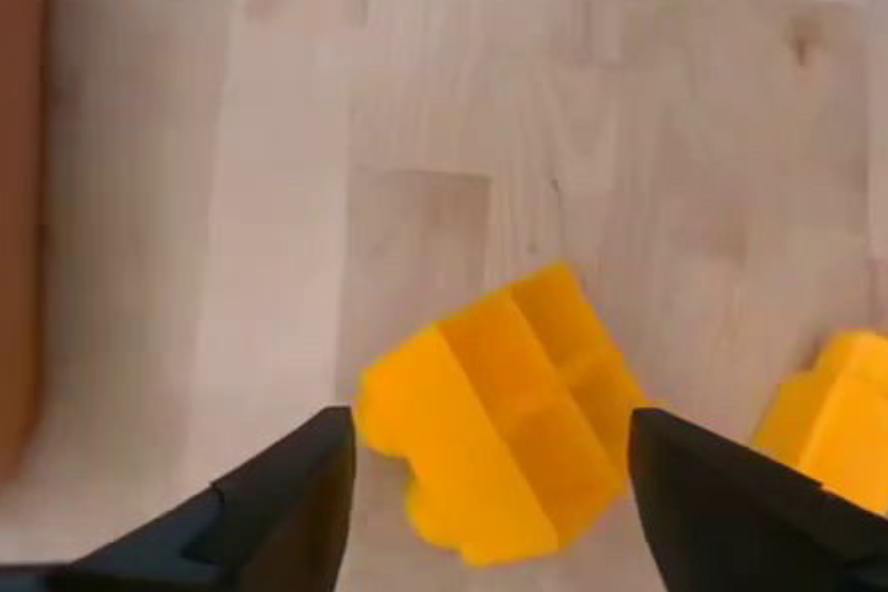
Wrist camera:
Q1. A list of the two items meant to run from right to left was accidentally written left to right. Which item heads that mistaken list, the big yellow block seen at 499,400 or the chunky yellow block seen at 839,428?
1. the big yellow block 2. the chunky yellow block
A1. 1.

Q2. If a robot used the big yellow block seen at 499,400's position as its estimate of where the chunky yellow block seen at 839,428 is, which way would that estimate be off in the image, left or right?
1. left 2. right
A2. 1.

